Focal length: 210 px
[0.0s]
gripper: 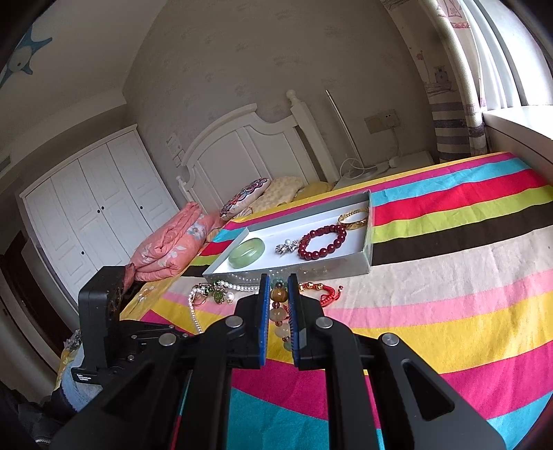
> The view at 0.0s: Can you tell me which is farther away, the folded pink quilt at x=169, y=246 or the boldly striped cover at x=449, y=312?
The farther one is the folded pink quilt.
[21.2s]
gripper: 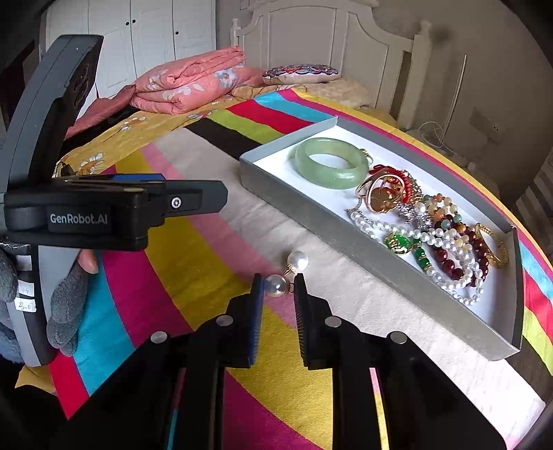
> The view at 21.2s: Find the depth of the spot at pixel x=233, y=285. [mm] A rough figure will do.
Close to 134 millimetres.
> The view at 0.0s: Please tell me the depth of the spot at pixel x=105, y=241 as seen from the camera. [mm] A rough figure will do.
Approximately 1703 millimetres.
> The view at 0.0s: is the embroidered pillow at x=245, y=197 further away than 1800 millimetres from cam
Nope
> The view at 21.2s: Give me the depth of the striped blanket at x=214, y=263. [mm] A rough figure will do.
Approximately 144 millimetres.
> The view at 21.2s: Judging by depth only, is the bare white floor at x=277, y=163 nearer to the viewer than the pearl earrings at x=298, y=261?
Nope
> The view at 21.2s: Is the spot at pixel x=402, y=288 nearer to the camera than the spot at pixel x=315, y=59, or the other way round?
The spot at pixel x=402, y=288 is in front.
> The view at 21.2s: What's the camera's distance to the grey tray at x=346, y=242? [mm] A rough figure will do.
About 139 millimetres from the camera.
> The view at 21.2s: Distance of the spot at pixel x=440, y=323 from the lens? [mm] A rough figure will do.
Its depth is about 110 millimetres.
